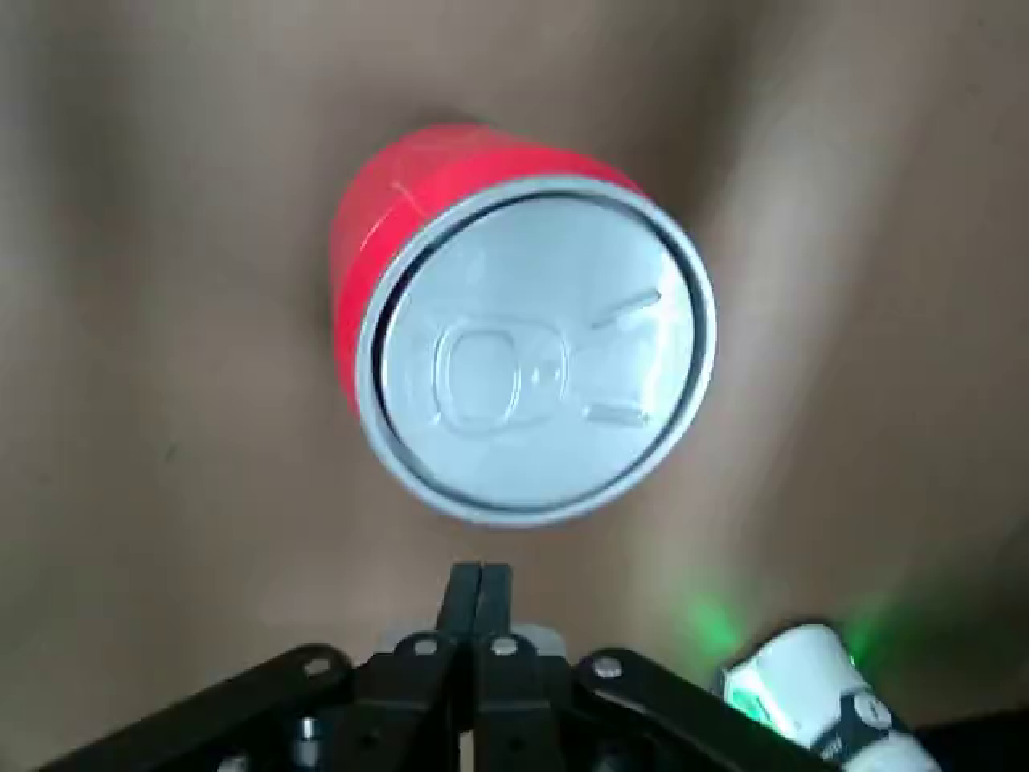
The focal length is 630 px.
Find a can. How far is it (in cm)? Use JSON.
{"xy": [523, 306], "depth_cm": 26.6}
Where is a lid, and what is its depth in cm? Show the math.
Position in the image: (537, 336)
Edges: (380, 353), (692, 353)
Apparent size = 692 - 380 = 312 px
Physical size: about 14.4 cm
Distance = focal length * physical size / apparent size = 630 * 14.4 / 312 = 29.1 cm
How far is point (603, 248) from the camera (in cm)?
26.4
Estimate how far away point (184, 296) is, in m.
0.42
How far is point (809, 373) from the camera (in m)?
0.59
